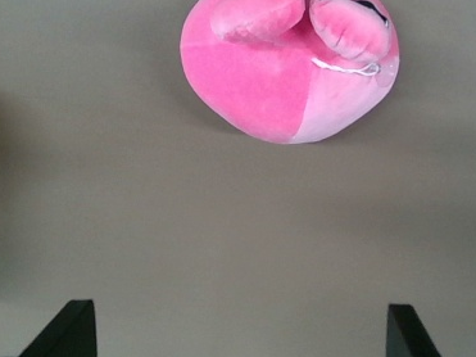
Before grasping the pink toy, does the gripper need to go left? nope
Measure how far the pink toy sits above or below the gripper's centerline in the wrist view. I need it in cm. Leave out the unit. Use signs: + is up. +9.9
